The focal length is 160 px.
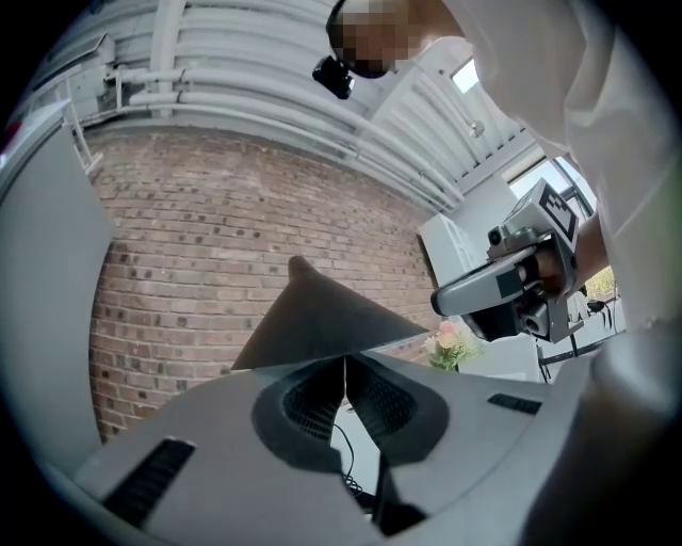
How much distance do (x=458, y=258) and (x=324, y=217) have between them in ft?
3.645

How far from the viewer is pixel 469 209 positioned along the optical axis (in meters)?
2.122

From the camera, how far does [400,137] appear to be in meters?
1.506

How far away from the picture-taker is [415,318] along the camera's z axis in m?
1.084

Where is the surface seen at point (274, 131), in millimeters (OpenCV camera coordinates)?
(-583, -1168, 1033)

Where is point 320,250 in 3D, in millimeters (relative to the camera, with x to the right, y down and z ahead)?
(-133, -117, 883)

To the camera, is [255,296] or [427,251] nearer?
[255,296]

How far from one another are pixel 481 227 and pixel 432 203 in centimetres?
85.9

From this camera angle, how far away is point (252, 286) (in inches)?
24.59

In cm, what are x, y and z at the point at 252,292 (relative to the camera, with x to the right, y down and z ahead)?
(-38.4, 9.0, 61.6)

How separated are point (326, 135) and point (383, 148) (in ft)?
2.042

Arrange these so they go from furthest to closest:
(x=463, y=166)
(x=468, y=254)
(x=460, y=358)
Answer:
(x=463, y=166)
(x=468, y=254)
(x=460, y=358)

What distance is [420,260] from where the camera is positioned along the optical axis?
4.704 ft

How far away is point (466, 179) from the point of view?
2.090 metres

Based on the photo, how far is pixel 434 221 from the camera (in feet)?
4.487

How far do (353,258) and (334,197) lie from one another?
50.7 centimetres

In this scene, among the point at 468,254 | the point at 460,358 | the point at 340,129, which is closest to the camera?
the point at 460,358

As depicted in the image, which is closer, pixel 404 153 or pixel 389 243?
pixel 389 243

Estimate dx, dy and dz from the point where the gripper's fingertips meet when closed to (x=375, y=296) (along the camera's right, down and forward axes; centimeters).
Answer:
(18.4, 10.5, 85.3)

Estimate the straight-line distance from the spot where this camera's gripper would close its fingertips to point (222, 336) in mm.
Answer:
634

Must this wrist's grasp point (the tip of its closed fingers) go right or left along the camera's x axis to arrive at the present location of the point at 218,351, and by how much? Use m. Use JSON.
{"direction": "left", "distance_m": 0.468}

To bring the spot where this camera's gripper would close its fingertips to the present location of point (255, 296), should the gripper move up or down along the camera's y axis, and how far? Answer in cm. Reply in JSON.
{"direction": "down", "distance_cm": 5.5}

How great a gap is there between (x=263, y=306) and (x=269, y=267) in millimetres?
183

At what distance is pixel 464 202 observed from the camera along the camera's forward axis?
2.181 meters

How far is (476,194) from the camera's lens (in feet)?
6.558

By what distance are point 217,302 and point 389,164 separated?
188.0 cm

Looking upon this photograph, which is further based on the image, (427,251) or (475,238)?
(475,238)
